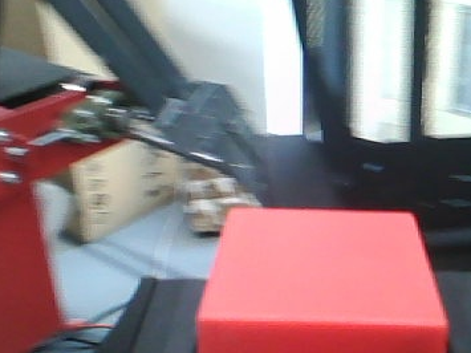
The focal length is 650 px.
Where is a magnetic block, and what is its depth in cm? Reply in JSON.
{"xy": [320, 341], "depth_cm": 8.2}
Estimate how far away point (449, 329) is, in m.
0.096
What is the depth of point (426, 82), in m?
1.031
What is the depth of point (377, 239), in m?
0.098
